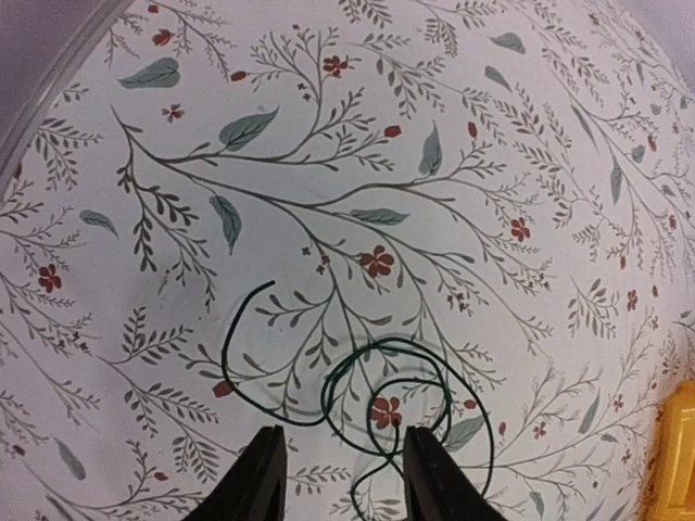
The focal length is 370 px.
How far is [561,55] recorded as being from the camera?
0.734 ft

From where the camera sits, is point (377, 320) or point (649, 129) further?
point (649, 129)

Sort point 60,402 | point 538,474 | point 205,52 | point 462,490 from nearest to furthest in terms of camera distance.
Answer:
point 462,490
point 60,402
point 205,52
point 538,474

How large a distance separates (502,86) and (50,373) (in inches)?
12.02

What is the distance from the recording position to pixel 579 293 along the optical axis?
8.16 inches

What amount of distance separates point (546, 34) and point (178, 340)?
1.052 feet

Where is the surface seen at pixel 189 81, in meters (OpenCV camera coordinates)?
(-0.079, -0.088, 0.163)

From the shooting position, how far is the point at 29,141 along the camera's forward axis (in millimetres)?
142

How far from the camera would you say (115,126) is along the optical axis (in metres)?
0.154

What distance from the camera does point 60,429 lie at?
13.5cm

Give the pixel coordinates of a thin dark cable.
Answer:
[365,417]

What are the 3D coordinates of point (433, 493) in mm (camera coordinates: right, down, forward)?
(18, 48, 62)

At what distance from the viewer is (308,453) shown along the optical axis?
0.164 meters

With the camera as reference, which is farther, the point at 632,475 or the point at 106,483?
the point at 632,475

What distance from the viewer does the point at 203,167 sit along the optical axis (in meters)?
0.163

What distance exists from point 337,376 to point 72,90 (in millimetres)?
206

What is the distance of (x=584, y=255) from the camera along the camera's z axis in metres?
0.210

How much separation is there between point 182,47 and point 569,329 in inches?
11.09
